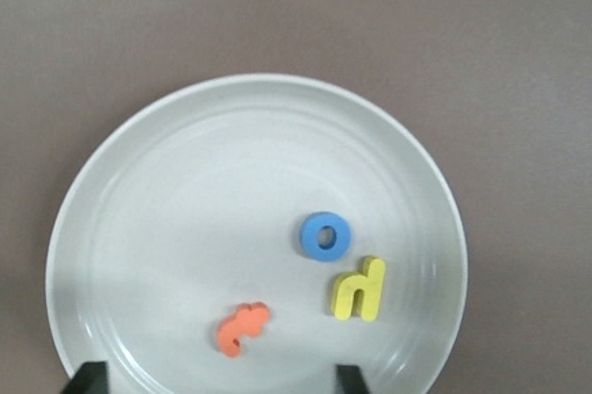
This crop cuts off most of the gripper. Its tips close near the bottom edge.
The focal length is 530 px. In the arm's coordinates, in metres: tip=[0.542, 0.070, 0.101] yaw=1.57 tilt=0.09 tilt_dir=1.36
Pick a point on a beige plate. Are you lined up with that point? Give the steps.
Beige plate: pixel (161, 194)
Where the gripper would land: (218, 287)
Offset right in the image ~ -0.026 m
Offset up in the image ~ 0.048 m
Image right, in the arm's axes = (cos(yaw), sin(yaw)) = (cos(1.57), sin(1.57)) = (0.001, 1.000)
Image up, in the arm's axes = (-sin(yaw), cos(yaw)) = (-1.000, 0.001)
Move = offset right * image right + offset up * image up = -0.026 * (0.001, 1.000) + 0.048 * (-1.000, 0.001) = (-0.048, -0.026) m
New position = tip + move = (0.542, 0.070) + (-0.048, -0.026) = (0.494, 0.044) m
Distance to move = sqrt((-0.048)**2 + (-0.026)**2) = 0.055 m
Lined up (within 0.02 m)? 0.055 >= 0.02, so no
